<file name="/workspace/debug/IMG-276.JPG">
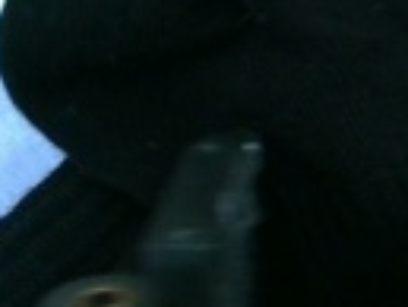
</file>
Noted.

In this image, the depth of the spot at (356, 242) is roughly 3.6 inches.
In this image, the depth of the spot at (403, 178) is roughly 3.6 inches.
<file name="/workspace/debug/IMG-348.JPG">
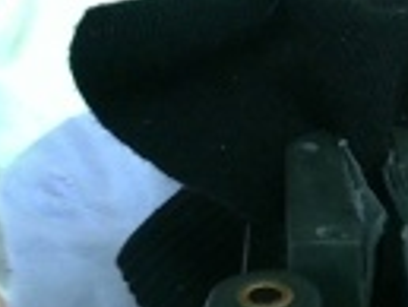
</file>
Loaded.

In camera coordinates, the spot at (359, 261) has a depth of 3.0 inches.
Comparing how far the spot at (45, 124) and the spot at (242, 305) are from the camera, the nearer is the spot at (242, 305).
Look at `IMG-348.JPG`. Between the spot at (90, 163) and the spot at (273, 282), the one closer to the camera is the spot at (273, 282).
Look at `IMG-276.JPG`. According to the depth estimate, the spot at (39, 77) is 4.1 inches from the camera.
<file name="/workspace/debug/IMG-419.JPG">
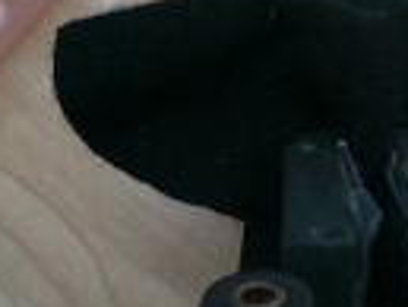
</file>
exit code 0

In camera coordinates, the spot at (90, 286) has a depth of 8.1 inches.
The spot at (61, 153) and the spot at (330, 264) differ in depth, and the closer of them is the spot at (330, 264).
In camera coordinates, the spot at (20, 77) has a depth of 8.6 inches.
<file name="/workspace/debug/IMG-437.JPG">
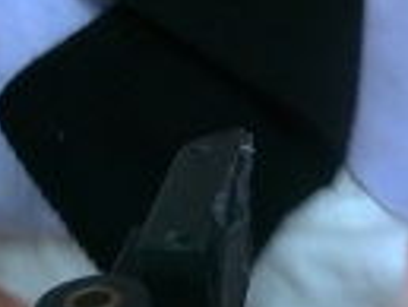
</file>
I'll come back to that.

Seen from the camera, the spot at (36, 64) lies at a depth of 6.7 inches.
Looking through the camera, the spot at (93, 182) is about 6.5 inches away.
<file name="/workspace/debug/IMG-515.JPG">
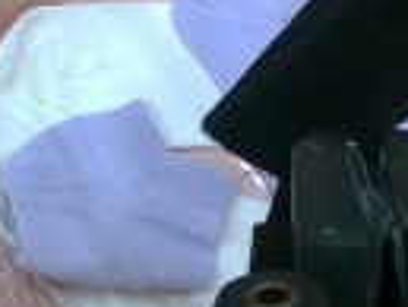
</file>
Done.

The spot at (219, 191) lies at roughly 12.1 inches from the camera.
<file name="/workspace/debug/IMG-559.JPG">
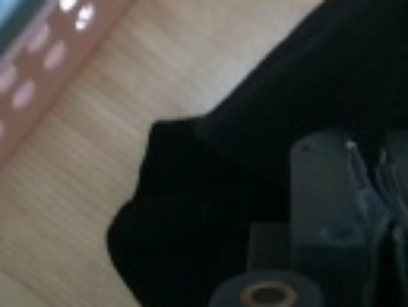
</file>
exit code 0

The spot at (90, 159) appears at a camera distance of 9.2 inches.
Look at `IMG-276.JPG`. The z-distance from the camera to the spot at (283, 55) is 3.9 inches.
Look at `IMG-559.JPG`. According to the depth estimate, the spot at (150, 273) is 8.3 inches from the camera.
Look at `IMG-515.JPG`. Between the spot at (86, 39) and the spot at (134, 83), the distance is 1.3 inches.
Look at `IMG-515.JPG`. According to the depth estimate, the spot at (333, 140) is 4.5 inches from the camera.
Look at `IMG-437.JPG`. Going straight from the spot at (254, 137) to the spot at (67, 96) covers 1.8 inches.
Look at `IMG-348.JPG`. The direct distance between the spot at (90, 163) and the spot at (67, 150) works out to 0.3 inches.
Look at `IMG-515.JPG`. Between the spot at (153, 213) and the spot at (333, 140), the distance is 7.7 inches.
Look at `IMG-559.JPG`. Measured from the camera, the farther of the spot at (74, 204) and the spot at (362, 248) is the spot at (74, 204).
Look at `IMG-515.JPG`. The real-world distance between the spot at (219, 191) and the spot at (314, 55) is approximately 7.5 inches.
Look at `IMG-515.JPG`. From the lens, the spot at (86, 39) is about 13.7 inches away.
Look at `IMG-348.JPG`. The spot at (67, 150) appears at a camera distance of 8.9 inches.
